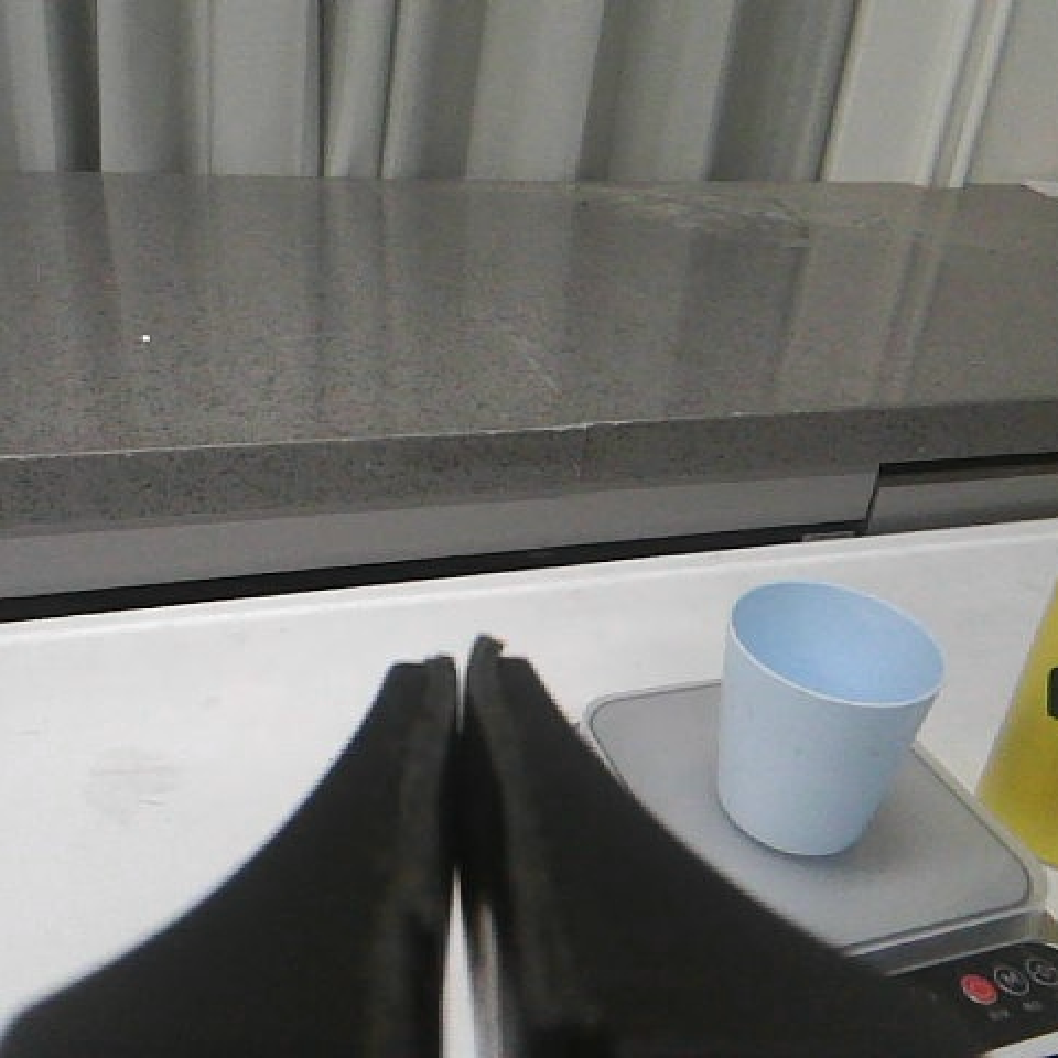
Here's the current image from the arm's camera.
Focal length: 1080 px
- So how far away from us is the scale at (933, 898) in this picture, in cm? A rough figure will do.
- 39 centimetres.
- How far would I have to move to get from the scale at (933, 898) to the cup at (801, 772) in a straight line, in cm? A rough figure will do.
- 7 centimetres.
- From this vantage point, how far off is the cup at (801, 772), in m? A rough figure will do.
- 0.38 metres.
